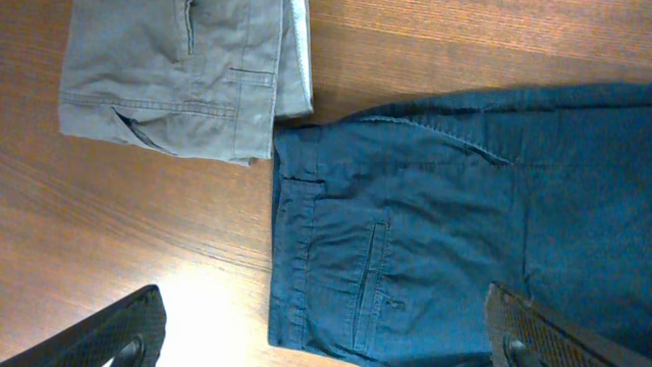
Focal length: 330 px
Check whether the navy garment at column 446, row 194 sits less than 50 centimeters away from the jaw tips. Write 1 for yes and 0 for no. 1
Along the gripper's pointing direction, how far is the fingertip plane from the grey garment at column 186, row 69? ~26.8 centimeters
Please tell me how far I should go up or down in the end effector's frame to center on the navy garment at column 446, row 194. down 7.4 centimeters
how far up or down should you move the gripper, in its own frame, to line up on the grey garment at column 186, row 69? up 3.1 centimeters
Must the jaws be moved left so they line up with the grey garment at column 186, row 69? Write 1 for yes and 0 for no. 1
